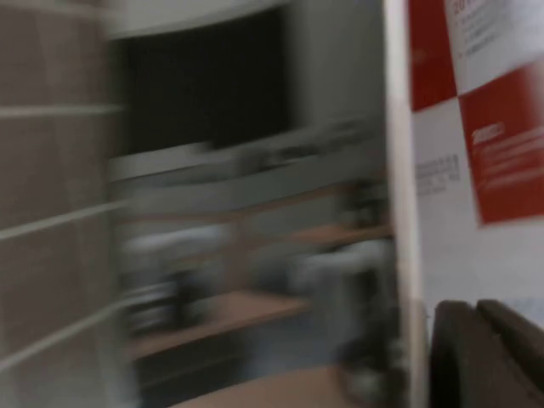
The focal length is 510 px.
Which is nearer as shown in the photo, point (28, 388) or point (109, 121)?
point (28, 388)

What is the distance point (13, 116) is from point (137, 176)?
0.183ft

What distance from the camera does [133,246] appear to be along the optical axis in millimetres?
215

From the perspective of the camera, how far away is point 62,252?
188 mm

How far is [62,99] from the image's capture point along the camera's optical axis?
0.201 metres

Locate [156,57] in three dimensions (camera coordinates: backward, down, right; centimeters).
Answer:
(-23.8, -6.9, -5.4)

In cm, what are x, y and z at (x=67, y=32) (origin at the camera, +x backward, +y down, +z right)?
(-20.8, -7.0, -8.3)

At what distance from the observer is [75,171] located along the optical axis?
7.85 inches

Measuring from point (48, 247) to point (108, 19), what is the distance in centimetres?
10.4

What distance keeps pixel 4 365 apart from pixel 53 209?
0.056m

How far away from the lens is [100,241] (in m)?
0.203

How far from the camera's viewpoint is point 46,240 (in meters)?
0.184

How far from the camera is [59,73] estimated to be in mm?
202

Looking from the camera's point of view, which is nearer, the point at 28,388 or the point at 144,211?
the point at 28,388

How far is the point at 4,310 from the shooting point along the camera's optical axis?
0.166 meters

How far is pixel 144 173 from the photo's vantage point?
0.226m

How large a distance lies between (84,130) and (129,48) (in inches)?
1.91

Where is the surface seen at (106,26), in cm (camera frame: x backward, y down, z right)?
(-22.3, -7.8, -7.2)
